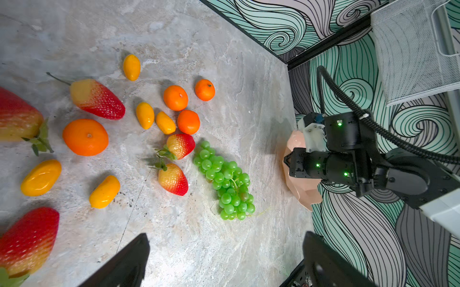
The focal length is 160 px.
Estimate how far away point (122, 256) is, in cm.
7.4
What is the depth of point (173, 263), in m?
0.260
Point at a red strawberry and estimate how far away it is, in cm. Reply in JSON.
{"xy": [171, 177], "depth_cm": 25.1}
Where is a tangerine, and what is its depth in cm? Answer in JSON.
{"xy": [85, 135], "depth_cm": 18.9}
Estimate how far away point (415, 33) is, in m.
0.454
